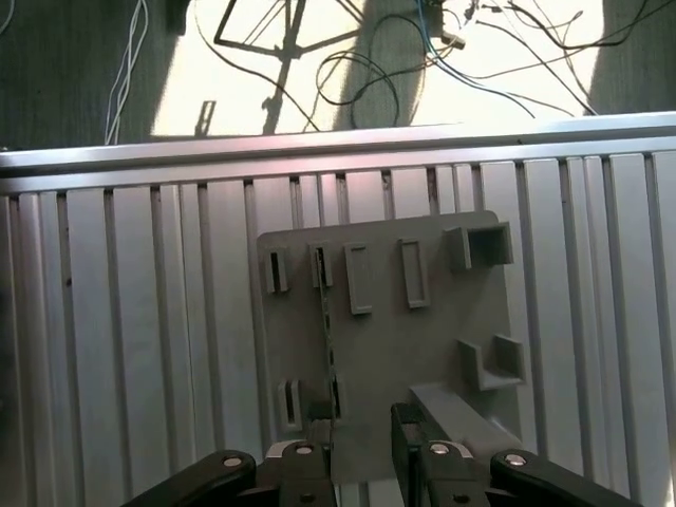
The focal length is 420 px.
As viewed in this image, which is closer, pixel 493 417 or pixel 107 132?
pixel 493 417

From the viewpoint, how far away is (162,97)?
1.191 metres

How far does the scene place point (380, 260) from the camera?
1.153ft

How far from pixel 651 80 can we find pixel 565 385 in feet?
4.379

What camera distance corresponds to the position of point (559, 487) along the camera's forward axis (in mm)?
92

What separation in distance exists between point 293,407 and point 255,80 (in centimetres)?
108.9

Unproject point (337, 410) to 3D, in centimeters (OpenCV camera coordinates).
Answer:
(0.1, 12.1, 33.5)

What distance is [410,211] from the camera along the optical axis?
36.3 cm

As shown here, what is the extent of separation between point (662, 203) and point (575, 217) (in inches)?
3.22

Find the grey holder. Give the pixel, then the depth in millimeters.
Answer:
(423, 348), 352 millimeters

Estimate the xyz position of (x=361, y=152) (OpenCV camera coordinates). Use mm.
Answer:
(22, -93, 364)

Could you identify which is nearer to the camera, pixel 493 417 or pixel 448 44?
pixel 493 417

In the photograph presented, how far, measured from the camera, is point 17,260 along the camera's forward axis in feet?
1.155

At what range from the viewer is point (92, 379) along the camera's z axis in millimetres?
350

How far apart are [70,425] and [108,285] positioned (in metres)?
0.121

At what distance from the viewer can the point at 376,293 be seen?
0.351 m

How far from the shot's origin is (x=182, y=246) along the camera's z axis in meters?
0.358

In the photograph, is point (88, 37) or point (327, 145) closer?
point (327, 145)
